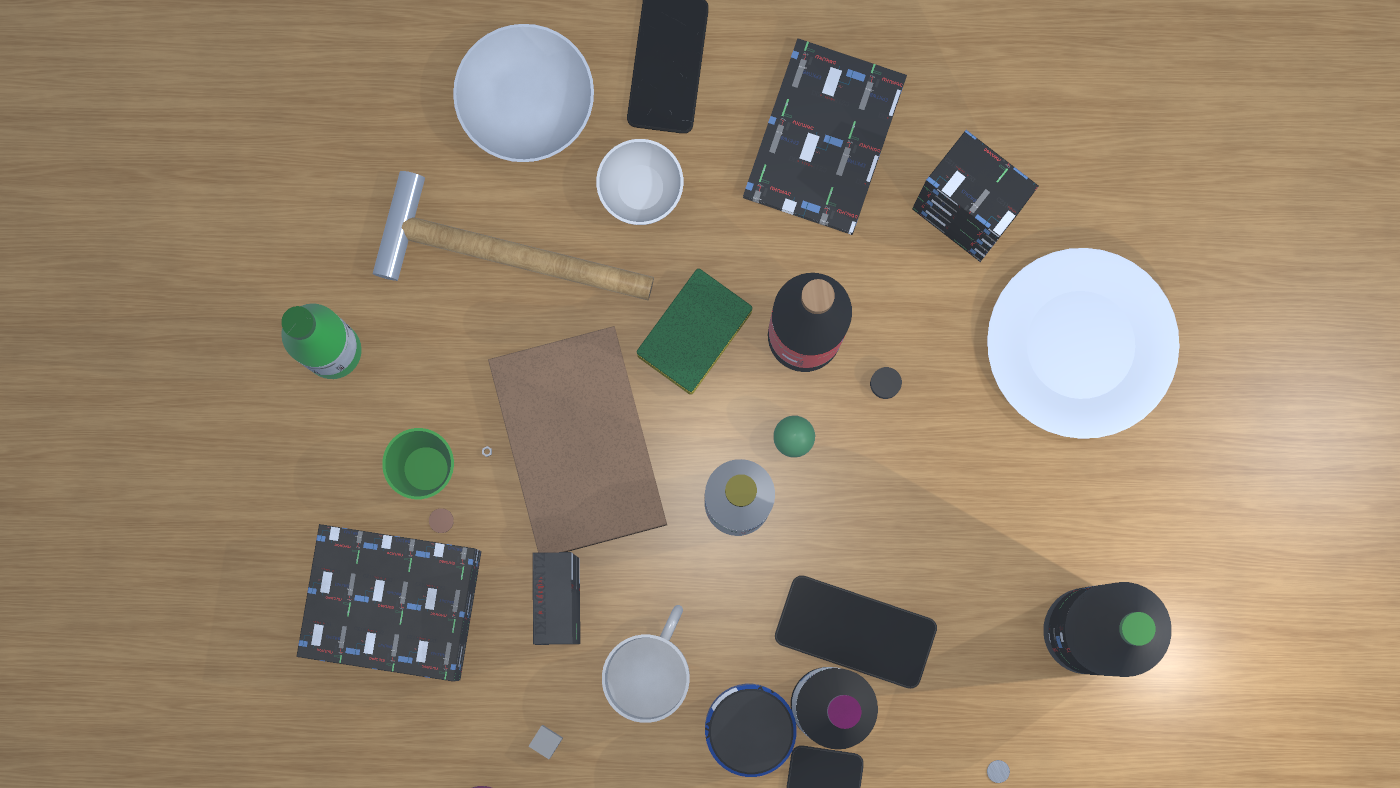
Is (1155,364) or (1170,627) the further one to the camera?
(1155,364)

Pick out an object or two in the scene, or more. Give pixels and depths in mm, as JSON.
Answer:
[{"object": "bottle", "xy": [739, 497], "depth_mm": 2401}, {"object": "book", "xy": [824, 136], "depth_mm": 2635}]

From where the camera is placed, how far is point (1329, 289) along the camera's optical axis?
8.642 ft

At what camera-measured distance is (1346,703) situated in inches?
102.06

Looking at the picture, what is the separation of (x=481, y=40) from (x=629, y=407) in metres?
0.408

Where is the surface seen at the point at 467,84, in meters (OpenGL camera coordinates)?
(-0.240, 0.320, -2.635)

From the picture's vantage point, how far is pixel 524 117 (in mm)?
2647

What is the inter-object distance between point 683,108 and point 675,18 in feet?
0.313

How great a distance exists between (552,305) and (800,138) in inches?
12.15

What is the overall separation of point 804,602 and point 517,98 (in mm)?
599

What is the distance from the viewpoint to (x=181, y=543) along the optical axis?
2607 mm

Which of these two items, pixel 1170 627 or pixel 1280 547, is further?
pixel 1280 547

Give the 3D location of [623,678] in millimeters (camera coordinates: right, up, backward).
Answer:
(-78, -289, -2590)

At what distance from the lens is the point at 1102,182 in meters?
2.645

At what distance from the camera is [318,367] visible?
98.95 inches

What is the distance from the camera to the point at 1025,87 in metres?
2.655

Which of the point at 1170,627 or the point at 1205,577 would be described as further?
the point at 1205,577

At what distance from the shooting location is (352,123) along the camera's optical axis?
265.0 cm
